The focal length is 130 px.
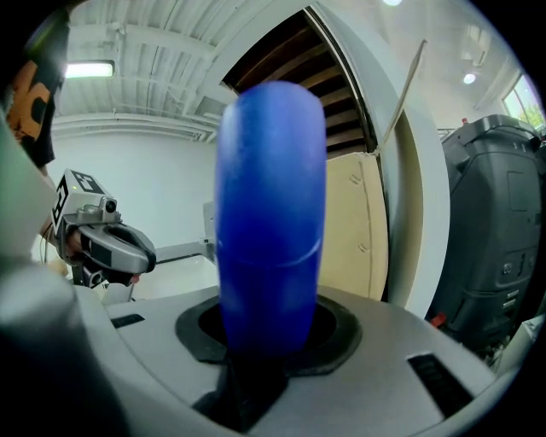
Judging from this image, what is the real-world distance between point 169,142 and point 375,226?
3.04 meters

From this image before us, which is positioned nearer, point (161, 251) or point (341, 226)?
point (341, 226)

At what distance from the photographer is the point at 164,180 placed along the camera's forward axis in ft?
6.17

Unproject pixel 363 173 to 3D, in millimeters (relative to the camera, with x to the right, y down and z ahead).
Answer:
(148, -68, 176)

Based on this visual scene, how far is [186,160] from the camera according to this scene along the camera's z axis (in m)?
2.15

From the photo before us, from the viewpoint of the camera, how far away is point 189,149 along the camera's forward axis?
216.4 cm

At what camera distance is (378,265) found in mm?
197

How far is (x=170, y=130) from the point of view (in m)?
1.71

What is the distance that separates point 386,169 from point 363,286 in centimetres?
167.2

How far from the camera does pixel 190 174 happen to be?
7.323ft

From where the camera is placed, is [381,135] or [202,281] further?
[381,135]

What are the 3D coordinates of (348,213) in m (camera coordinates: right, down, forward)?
(0.136, -0.004, 0.209)

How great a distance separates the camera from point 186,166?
2.16 meters

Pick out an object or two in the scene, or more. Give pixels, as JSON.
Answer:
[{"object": "bottle", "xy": [271, 213]}]

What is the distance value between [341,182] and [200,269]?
680 mm

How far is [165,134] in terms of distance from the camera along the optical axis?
1758 mm

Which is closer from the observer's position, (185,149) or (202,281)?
(202,281)

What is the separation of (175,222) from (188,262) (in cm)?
206.8
